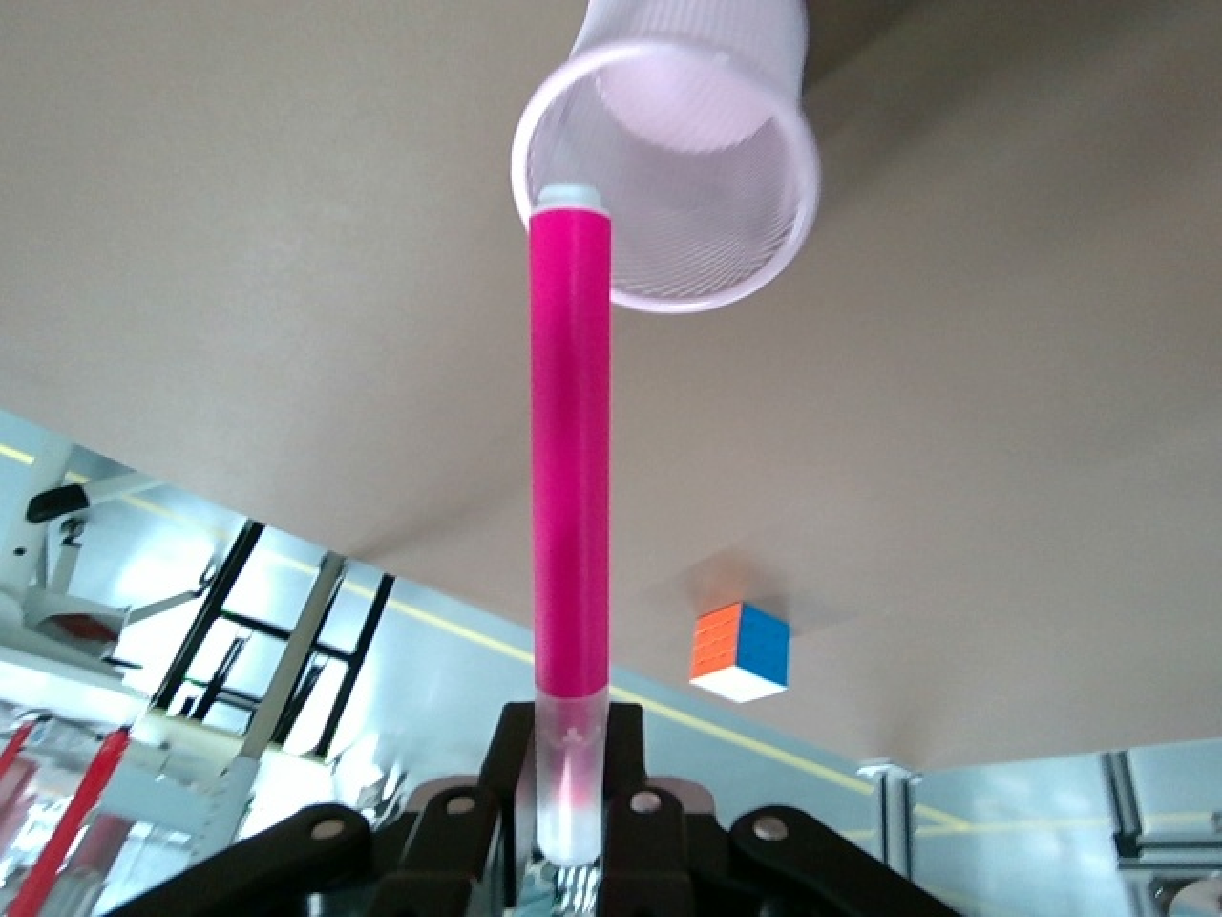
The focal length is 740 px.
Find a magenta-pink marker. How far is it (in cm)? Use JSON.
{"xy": [569, 228], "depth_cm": 12.1}
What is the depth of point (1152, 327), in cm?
33.5
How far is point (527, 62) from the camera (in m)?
0.28
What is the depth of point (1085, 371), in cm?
36.3
